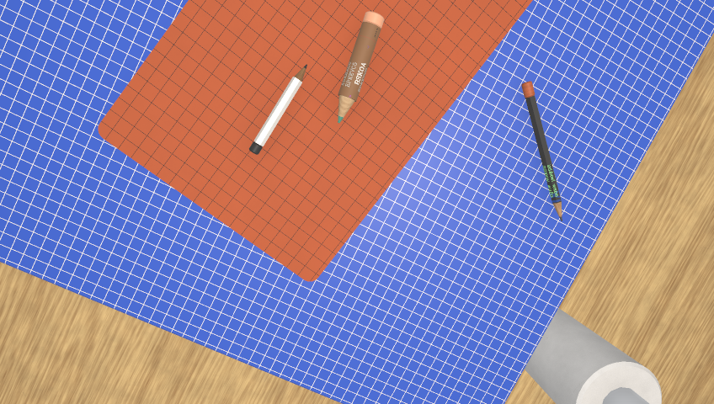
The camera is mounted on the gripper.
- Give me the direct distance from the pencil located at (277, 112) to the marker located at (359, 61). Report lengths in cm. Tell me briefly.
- It's about 8cm.
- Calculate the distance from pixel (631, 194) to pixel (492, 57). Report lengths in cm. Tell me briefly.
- My estimate is 103cm.
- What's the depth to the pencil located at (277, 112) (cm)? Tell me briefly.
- Roughly 36cm from the viewpoint.
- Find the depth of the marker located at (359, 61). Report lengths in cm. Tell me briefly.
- 35cm or so.
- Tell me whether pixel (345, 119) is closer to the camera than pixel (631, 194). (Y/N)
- Y
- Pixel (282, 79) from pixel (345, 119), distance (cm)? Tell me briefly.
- roughly 6cm
